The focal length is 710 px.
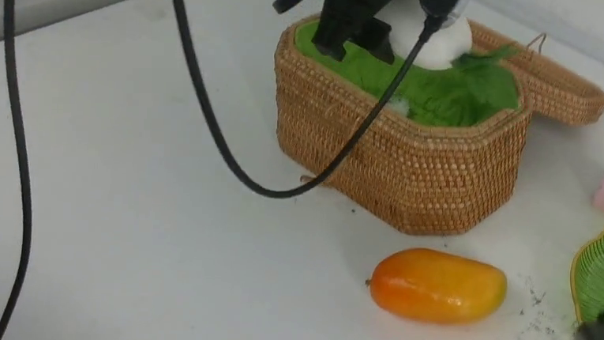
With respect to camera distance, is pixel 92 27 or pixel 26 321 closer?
pixel 26 321

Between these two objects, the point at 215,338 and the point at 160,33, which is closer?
the point at 215,338

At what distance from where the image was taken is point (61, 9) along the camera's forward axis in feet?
3.75

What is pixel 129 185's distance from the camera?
0.79 metres

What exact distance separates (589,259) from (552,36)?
479 millimetres

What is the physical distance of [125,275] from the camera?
0.69m

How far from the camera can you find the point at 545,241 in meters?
0.70

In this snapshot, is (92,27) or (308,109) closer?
(308,109)

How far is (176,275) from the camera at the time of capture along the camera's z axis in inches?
26.98

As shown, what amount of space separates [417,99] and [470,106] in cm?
5.2

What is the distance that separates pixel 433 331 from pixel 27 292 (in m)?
0.37

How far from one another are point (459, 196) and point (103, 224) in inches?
13.95

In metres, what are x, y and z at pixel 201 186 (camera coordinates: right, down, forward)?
(-0.106, 0.018, 0.783)

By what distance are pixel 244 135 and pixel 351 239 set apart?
0.693 ft

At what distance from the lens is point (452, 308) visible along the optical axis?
0.58 meters

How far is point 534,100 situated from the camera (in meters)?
0.73

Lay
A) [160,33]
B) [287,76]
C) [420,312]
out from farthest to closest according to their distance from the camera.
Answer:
1. [160,33]
2. [287,76]
3. [420,312]

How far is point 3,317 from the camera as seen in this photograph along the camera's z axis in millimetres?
646

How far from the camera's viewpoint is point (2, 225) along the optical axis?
74.9 centimetres

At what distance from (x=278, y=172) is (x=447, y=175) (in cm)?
22.1

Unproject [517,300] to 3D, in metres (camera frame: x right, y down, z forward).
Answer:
(0.199, 0.121, 0.643)

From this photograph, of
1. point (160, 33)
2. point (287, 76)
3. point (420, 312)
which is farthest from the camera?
point (160, 33)

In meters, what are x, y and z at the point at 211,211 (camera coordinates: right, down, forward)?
(-0.092, 0.043, 0.753)
